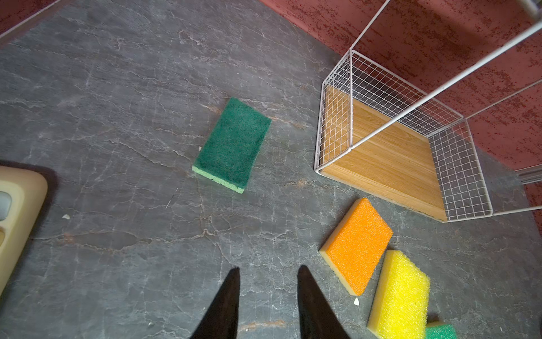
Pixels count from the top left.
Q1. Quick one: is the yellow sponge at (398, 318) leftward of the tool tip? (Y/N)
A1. N.

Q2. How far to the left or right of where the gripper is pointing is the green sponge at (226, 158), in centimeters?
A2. Left by 5.1 centimeters.

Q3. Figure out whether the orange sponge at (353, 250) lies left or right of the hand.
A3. Right.

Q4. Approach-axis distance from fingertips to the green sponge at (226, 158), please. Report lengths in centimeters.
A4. About 16.3 centimeters.

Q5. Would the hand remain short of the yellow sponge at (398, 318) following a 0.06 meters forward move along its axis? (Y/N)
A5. Y.

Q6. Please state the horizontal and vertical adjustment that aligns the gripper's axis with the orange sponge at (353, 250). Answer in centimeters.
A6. Right by 11.9 centimeters; down by 12.6 centimeters.

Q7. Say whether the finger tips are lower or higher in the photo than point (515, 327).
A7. Higher.

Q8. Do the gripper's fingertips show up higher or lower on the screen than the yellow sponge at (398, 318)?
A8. Higher.

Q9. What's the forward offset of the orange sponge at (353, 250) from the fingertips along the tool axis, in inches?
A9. About 5.0 inches.

